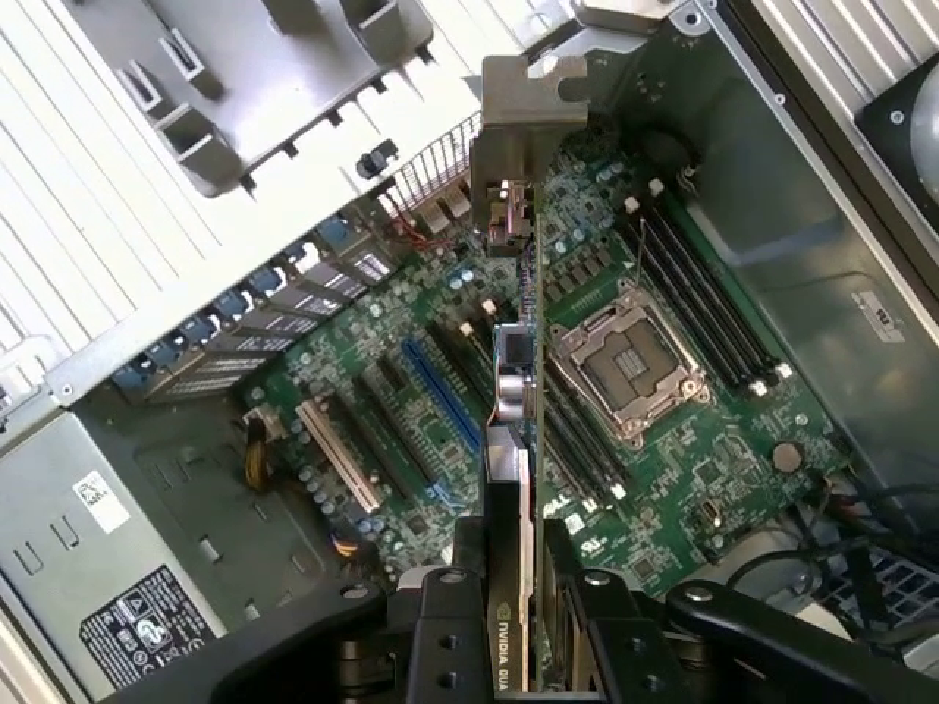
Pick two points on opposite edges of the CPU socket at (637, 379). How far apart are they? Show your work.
Physical size ≈ 8.2 cm
Endpoints: (593, 314), (661, 415)
Size in pixels = √((661 - 593)² + (415 - 314)²) = 122 px
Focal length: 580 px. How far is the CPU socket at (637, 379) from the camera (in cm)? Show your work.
Distance = focal length × physical size / size in pixels = 580 × 8.2 / 122 = 39.0 cm
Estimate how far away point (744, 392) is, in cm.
38.6
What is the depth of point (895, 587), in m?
0.362
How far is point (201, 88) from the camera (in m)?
0.401
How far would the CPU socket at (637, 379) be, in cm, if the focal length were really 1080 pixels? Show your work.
Distance = focal length × physical size / size in pixels = 1080 × 8.2 / 122 = 72.6 cm
